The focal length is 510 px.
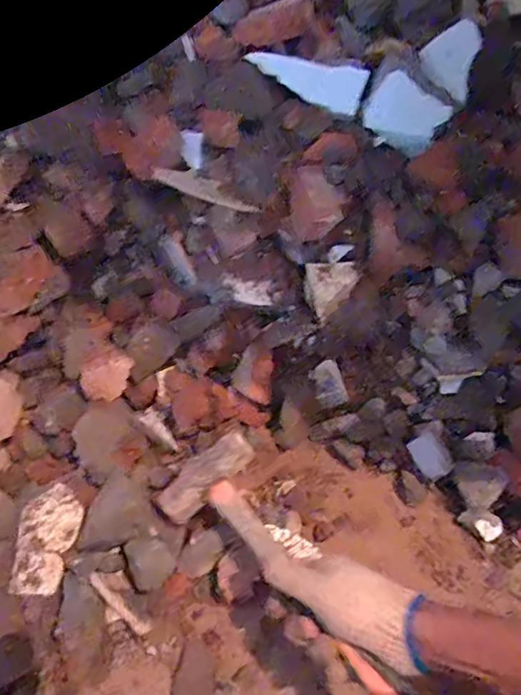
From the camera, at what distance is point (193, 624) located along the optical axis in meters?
0.57

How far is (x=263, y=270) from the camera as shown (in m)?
0.71

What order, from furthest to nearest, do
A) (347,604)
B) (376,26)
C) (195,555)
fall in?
1. (376,26)
2. (195,555)
3. (347,604)

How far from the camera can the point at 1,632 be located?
0.54 m

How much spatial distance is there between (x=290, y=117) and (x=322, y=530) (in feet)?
1.73

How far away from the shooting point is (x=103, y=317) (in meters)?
0.74

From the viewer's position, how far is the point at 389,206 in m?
0.67

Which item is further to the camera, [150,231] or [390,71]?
[150,231]

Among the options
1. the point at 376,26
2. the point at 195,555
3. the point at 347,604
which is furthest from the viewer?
the point at 376,26

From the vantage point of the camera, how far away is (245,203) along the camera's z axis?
2.197 feet

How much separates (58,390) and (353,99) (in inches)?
21.43

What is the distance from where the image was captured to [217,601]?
585mm

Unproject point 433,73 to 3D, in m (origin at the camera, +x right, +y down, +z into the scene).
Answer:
(0.215, -0.341, 0.637)

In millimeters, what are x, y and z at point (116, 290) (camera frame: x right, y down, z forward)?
(-210, -83, 747)

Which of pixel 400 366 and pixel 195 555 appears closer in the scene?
pixel 195 555

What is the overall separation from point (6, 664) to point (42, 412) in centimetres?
28.5

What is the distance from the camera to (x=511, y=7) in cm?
68.0

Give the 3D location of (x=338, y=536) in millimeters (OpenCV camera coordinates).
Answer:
(97, 235, 639)

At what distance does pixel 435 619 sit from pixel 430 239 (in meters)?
0.44

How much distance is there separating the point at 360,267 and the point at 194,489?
0.35m

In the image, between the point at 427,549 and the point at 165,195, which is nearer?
the point at 427,549

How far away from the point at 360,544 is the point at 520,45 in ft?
2.27

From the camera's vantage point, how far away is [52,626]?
554 mm
